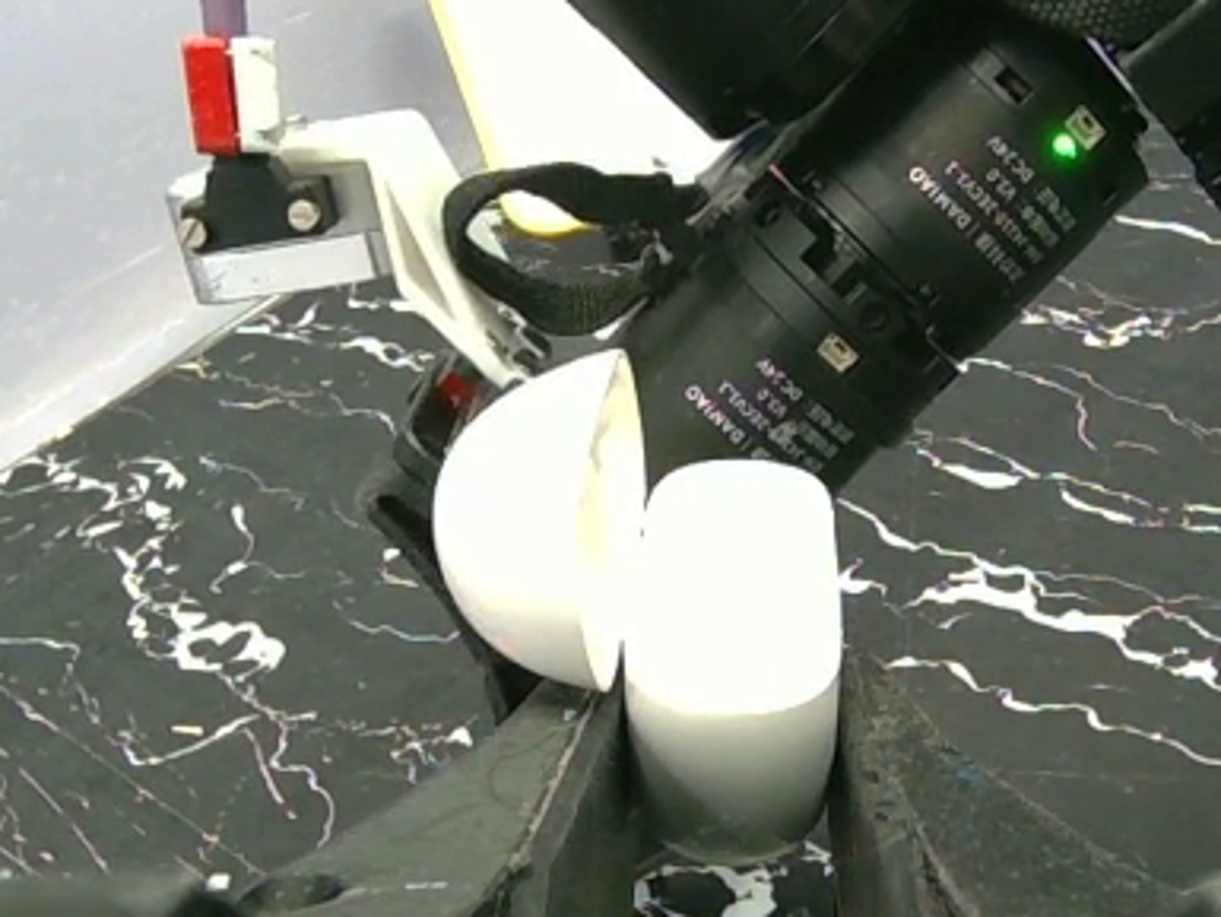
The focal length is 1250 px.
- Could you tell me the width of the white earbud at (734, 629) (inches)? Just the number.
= 0.8
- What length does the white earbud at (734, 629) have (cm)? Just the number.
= 4.3
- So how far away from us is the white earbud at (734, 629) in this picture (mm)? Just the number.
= 118
